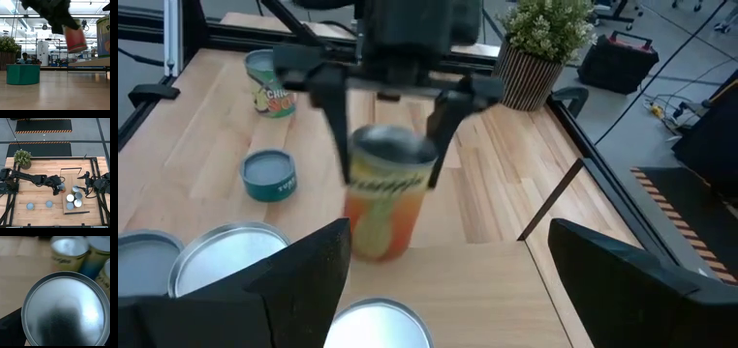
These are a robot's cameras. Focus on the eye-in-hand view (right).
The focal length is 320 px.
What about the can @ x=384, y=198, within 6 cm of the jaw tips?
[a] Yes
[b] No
[b]
